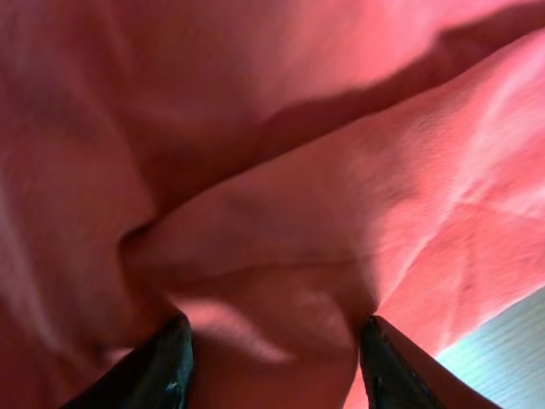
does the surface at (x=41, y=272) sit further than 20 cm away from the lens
No.
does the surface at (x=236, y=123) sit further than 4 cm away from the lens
Yes.
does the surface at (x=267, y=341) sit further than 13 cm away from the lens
No.
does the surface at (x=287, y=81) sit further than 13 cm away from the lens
No.
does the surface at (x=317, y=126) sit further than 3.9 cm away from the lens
Yes.
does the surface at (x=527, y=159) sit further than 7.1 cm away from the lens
Yes.
